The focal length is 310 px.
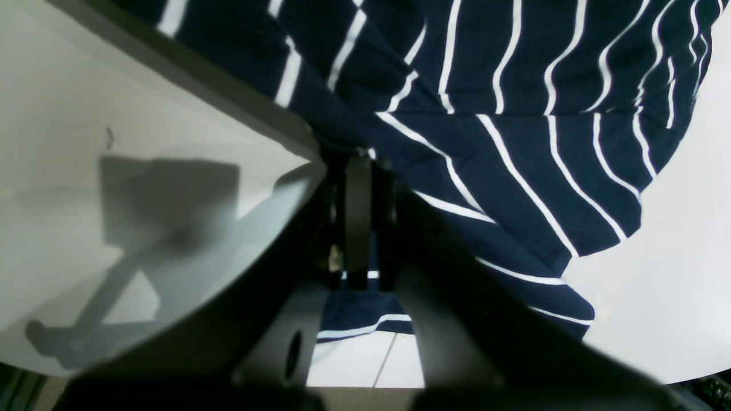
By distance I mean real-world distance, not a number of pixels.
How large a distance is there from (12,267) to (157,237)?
40 mm

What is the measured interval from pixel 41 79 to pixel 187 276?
0.073 meters

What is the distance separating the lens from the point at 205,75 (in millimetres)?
100

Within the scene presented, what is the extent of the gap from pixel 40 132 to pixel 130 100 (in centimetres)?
2.5

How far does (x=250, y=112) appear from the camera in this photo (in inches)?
4.21

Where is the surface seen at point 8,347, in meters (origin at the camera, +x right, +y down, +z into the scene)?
(-0.121, 0.048, 0.103)

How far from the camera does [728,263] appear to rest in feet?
0.996

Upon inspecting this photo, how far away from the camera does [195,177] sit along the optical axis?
0.107m

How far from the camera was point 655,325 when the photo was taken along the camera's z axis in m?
0.283

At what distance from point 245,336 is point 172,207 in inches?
3.07

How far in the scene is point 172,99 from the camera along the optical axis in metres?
0.099

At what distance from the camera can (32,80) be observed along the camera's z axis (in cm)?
8.4

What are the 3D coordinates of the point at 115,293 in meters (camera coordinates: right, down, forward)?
(-0.087, 0.030, 0.108)

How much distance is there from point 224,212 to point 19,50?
6.9cm

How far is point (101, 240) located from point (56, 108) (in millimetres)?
42

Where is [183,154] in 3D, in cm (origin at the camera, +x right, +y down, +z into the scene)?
(-6.1, -1.7, 10.4)

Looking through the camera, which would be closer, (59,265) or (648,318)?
(59,265)

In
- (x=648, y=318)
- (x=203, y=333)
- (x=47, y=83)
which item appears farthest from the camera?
(x=648, y=318)

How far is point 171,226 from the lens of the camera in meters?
0.109

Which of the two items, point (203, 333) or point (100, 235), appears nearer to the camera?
point (203, 333)

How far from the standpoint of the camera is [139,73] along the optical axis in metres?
0.094

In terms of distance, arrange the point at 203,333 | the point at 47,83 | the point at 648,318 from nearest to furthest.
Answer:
the point at 203,333 < the point at 47,83 < the point at 648,318

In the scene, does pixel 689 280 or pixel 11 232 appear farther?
pixel 689 280
